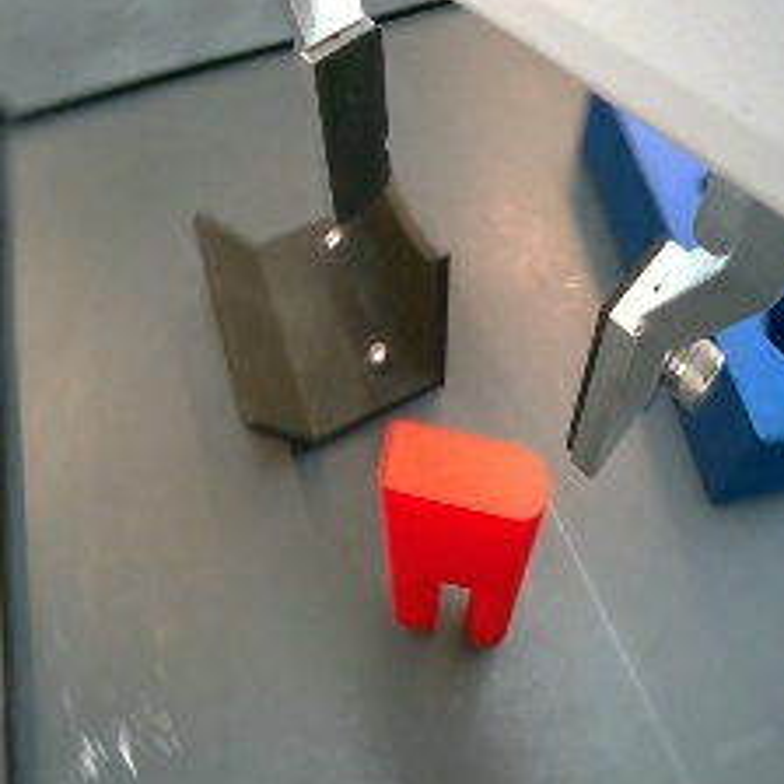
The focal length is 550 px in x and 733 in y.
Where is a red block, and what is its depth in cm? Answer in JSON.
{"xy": [463, 509], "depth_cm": 16.9}
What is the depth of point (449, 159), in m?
0.40
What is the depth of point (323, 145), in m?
0.14
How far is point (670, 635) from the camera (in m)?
0.25
